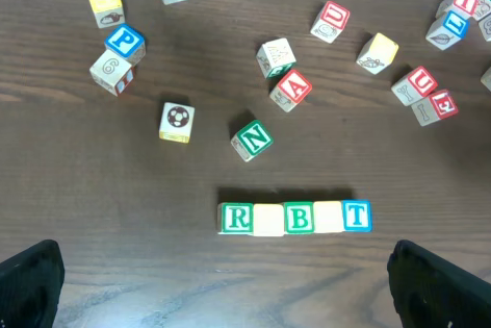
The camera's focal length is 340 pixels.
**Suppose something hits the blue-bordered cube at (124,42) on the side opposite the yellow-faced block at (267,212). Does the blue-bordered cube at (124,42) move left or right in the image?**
Right

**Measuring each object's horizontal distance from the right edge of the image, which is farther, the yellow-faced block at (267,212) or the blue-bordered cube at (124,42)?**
The blue-bordered cube

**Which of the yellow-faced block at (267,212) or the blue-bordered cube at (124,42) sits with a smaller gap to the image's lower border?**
The yellow-faced block

